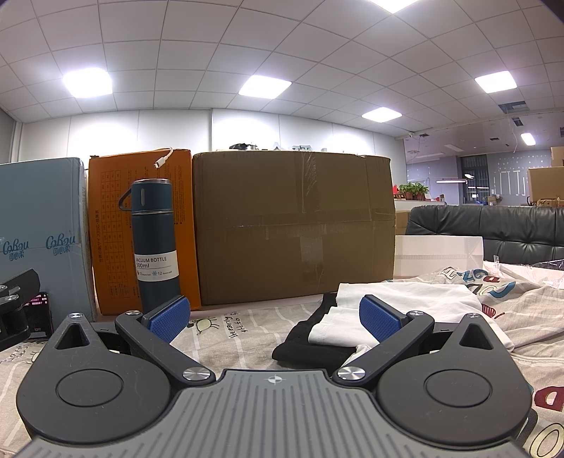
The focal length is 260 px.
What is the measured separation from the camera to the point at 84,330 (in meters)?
0.068

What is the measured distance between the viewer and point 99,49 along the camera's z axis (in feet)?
5.568

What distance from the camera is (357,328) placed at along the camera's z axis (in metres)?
0.276

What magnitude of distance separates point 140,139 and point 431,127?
17.829ft

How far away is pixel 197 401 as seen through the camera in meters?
0.047

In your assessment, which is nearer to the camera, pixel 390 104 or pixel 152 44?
pixel 152 44

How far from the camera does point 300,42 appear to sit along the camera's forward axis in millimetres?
2175

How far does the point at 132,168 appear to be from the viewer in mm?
394

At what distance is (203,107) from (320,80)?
6.267 feet

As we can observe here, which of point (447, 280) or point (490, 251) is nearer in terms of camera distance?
point (447, 280)

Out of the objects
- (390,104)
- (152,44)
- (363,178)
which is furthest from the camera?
(390,104)

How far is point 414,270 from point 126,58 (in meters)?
3.126

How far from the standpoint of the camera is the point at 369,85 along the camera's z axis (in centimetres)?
308.6

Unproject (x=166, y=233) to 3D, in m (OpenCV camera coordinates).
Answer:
(-0.150, -0.001, 0.350)

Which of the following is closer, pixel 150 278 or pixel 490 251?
pixel 150 278

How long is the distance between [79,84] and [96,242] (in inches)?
131.95

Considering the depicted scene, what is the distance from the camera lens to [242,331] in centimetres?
33.7

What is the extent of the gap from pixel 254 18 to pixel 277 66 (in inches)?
38.41

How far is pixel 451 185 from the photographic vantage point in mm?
5271

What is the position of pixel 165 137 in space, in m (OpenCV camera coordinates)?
(-1.642, -1.479, 3.609)

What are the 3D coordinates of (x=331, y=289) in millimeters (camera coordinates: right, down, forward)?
(118, 109, 509)

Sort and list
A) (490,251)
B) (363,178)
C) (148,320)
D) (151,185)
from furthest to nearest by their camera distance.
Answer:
(490,251)
(363,178)
(151,185)
(148,320)

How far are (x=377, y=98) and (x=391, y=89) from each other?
0.375 metres
